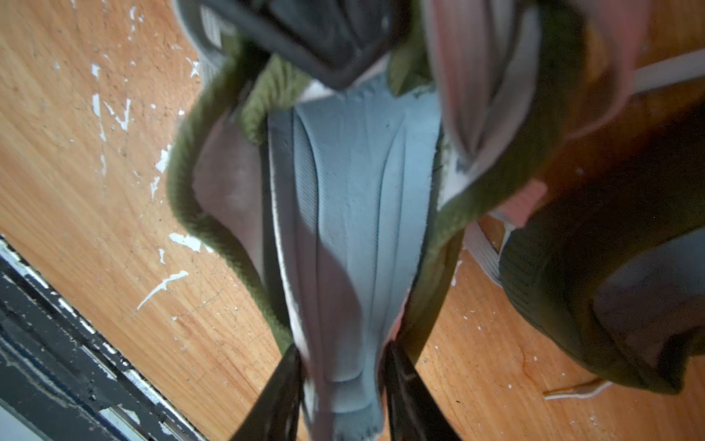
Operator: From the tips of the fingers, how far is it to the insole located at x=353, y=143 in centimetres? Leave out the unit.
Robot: 7.4
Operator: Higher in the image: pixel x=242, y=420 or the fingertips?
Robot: the fingertips
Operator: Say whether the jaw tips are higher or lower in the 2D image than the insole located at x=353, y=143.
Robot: lower
